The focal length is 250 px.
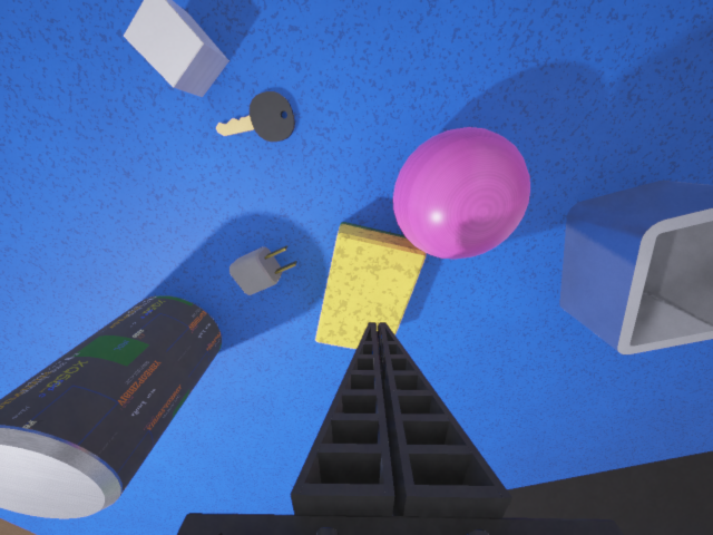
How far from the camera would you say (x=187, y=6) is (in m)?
0.124

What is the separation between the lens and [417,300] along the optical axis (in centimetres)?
20.0

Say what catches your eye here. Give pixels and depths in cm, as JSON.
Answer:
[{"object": "key", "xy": [264, 118], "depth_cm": 14.2}, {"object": "ball", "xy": [461, 193], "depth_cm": 10.2}, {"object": "charger", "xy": [259, 270], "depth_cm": 16.3}, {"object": "sponge", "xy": [367, 283], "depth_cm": 16.0}, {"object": "can", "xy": [101, 409], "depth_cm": 12.0}, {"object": "tray", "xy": [622, 261], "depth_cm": 13.9}]

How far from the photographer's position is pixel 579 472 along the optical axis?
310 millimetres

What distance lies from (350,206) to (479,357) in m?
0.181

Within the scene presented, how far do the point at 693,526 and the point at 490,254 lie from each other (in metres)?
0.528

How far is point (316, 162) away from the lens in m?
0.155

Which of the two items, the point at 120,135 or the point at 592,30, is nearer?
the point at 592,30

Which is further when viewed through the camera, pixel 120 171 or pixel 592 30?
pixel 120 171

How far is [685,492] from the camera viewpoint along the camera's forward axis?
358 mm

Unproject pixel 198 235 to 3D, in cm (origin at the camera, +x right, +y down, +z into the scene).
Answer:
(-11.3, -2.3, 17.6)

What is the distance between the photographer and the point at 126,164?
0.156 m

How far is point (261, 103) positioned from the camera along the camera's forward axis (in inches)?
5.46

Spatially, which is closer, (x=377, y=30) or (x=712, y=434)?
(x=377, y=30)

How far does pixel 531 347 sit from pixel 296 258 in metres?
0.220

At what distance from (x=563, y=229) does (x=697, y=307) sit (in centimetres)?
9.2

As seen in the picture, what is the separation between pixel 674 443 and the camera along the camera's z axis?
0.283 metres

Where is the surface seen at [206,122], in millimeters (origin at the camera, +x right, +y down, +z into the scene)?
(-89, -86, 146)
